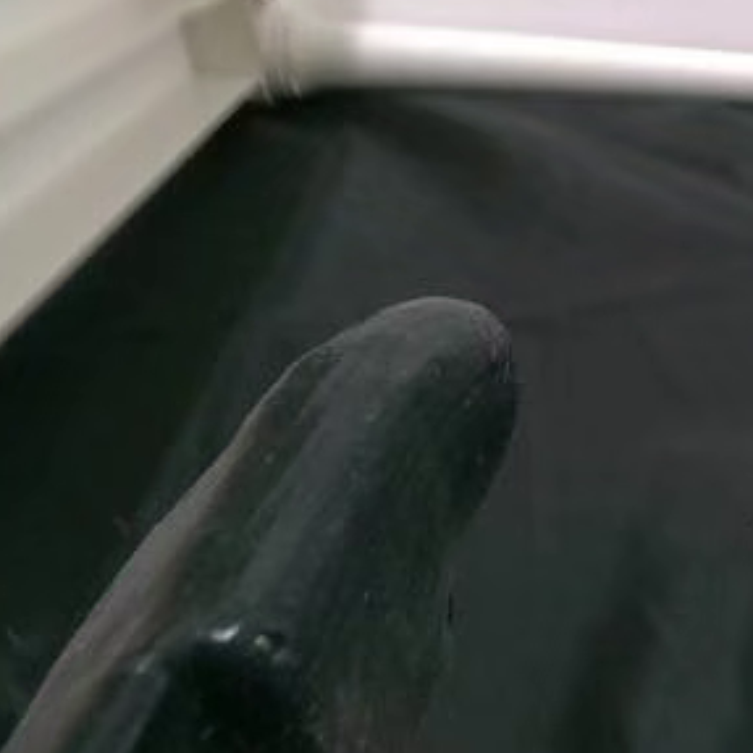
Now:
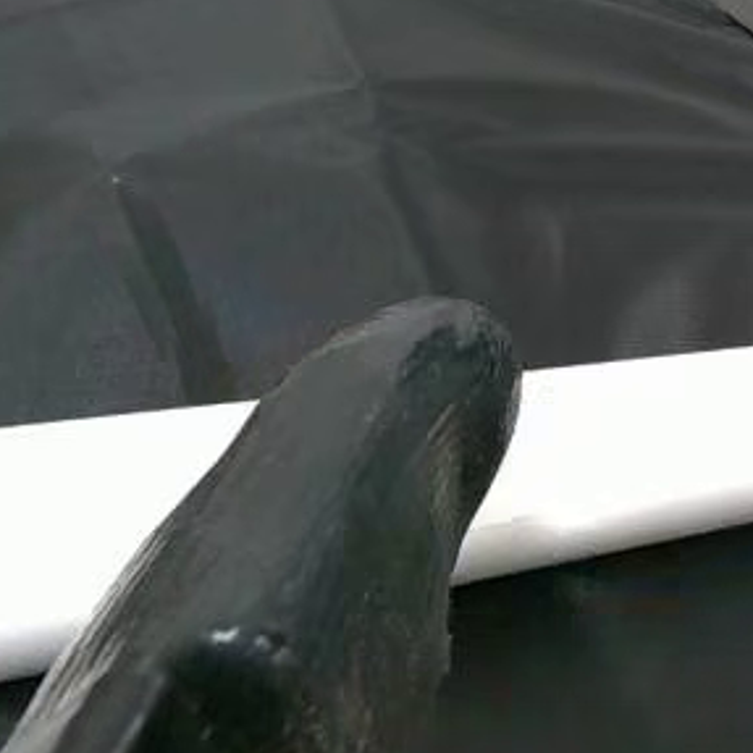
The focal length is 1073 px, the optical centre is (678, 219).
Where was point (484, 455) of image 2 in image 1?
on the gripper
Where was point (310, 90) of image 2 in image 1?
out of view
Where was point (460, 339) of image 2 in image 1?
on the gripper
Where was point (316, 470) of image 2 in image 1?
on the gripper
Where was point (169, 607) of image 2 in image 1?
on the gripper
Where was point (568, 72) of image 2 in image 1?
out of view
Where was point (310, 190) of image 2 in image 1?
out of view
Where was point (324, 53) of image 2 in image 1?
out of view
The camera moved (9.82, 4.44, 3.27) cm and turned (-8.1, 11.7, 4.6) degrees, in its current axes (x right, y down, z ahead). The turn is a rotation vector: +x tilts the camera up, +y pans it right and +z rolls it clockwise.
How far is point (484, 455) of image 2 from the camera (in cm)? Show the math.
Match in image 1: it moves with the camera, so can't triangulate
Depth ≈ 9.1 cm
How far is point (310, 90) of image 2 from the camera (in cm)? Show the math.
Match in image 1: out of view, so can't triangulate
Depth ≈ 27.5 cm
